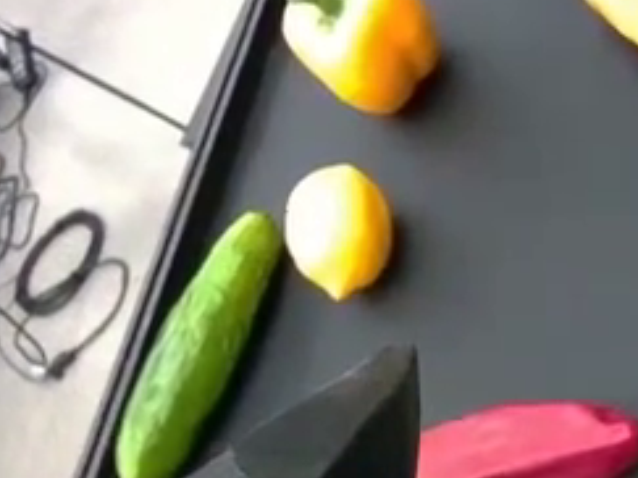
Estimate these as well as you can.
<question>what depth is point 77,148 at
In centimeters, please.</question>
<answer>Depth: 263.2 centimeters.</answer>
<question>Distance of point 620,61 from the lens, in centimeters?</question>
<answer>Somewhere near 41.9 centimeters.</answer>
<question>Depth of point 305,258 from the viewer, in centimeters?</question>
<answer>I'd estimate 44.4 centimeters.</answer>
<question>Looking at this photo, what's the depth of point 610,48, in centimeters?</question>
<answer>The camera is 42.7 centimeters from point 610,48.</answer>
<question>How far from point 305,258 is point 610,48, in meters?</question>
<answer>~0.192 meters</answer>
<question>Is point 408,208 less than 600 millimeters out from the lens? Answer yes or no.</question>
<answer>yes</answer>
